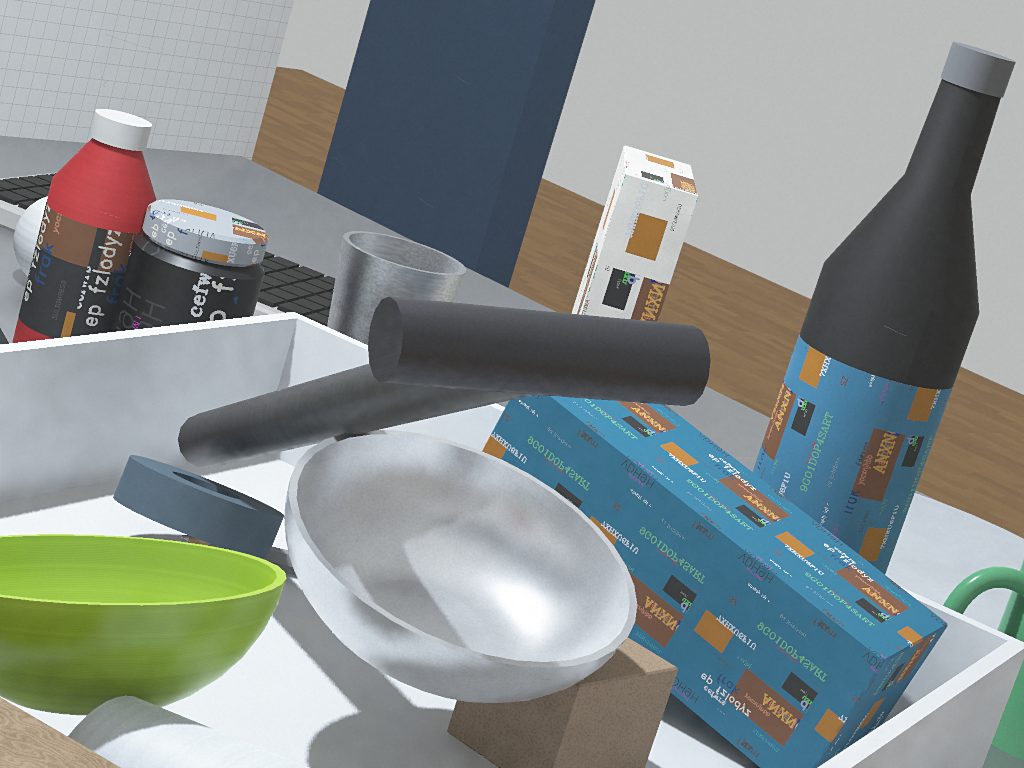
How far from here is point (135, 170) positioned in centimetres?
116.2

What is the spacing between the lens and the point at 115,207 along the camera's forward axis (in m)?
1.152

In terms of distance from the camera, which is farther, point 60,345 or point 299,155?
point 299,155

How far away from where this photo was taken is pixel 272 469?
1.110m

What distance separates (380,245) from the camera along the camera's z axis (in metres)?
1.204

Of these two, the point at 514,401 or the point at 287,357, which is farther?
the point at 287,357

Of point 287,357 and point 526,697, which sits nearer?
point 526,697

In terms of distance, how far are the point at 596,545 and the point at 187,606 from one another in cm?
23.2

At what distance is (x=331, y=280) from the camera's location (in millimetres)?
1456

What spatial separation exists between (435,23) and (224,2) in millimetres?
1651

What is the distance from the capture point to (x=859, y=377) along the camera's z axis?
3.348 feet

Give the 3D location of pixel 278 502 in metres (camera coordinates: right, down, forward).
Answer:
(-0.112, 0.057, 1.067)

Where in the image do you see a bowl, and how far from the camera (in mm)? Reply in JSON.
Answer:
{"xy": [124, 637], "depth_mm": 662}

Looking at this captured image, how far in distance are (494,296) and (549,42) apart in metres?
1.706

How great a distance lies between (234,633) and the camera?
2.255 ft

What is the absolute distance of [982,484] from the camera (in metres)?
4.600

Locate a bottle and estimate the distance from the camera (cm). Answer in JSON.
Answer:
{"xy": [88, 232], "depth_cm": 115.3}

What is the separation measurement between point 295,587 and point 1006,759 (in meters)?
0.340

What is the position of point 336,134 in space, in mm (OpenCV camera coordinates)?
(-278, -395, 3530)
